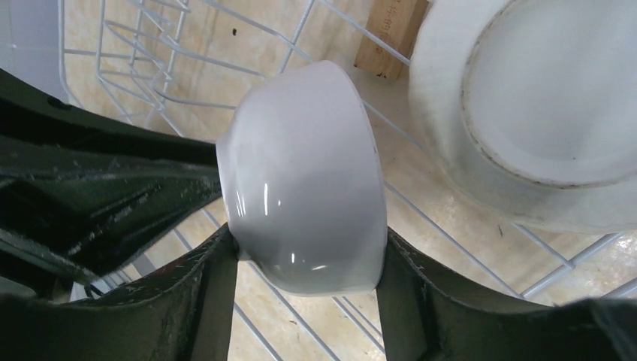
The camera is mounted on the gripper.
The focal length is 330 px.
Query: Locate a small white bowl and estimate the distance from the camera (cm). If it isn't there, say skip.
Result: (304, 180), 11.2 cm
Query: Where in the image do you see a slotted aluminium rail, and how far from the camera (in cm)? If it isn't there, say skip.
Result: skip
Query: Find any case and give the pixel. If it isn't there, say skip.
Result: skip
